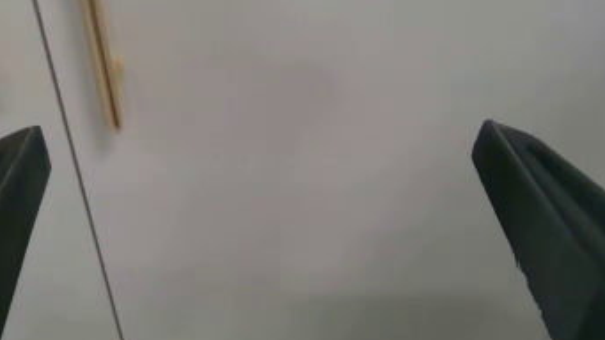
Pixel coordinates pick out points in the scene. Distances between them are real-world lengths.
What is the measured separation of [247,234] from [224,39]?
0.17 metres

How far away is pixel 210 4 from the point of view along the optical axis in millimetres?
300

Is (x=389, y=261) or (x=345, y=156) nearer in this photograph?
(x=345, y=156)

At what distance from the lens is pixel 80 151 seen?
1.202 feet

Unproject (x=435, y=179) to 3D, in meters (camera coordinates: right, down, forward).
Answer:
(0.089, 0.006, 0.410)

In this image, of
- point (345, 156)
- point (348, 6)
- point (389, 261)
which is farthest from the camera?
point (389, 261)

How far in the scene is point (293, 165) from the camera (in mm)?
390

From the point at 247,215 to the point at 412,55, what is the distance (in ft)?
0.55

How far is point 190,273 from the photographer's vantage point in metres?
0.47

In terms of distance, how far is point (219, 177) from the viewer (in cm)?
39.4

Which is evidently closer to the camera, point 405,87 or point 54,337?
point 405,87

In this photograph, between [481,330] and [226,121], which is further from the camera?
[481,330]

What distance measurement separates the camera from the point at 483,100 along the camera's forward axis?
0.36m

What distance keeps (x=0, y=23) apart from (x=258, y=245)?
0.24m

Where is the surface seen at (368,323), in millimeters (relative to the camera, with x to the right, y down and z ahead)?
(58, 140, 543)

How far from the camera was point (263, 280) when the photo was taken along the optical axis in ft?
1.59

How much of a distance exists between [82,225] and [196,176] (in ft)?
0.34

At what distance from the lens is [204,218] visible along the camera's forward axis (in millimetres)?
424

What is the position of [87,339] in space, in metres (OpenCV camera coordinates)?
(-0.209, 0.165, 0.542)

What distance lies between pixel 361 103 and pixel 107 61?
0.15 m

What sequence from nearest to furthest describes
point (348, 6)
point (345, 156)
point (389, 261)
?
point (348, 6)
point (345, 156)
point (389, 261)

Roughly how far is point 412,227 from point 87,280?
0.878 ft

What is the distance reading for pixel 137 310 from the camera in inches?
20.10
